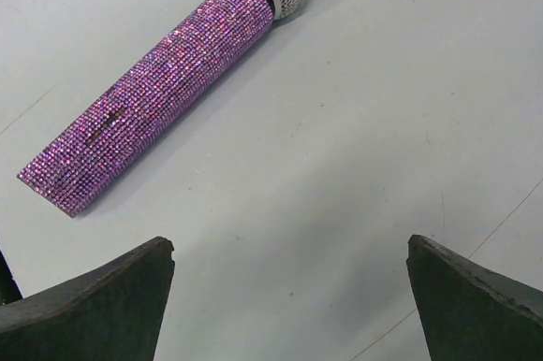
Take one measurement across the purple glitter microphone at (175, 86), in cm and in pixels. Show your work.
Actual size ≈ 3.7 cm
Endpoints: (146, 55), (191, 103)
Size in the image = √((191 − 146)² + (103 − 55)²) = 66 px
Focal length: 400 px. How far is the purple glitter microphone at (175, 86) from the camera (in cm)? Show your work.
Depth = focal length × actual size ÷ size in the image = 400 × 3.7 ÷ 66 = 22.4 cm
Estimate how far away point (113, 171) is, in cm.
22.7
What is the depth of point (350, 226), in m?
0.229
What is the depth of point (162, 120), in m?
0.238
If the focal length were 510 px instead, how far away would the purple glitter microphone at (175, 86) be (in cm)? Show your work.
Depth = focal length × actual size ÷ size in the image = 510 × 3.7 ÷ 66 = 28.6 cm
